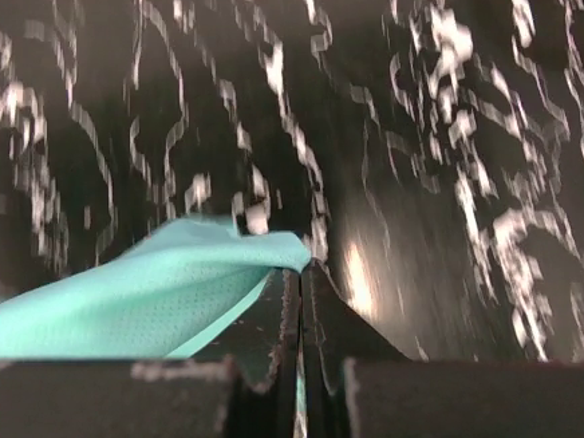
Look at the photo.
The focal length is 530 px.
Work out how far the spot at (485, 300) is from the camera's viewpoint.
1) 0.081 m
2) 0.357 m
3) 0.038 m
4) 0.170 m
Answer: 2
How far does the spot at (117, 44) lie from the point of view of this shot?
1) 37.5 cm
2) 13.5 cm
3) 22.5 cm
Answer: 1
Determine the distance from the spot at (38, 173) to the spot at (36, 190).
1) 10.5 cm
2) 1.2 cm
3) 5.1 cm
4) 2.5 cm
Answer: 2
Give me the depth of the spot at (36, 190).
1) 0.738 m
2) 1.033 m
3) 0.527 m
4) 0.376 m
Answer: 4
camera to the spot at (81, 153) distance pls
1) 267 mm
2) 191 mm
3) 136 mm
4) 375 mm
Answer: 4
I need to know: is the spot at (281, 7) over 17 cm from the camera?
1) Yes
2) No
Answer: 1
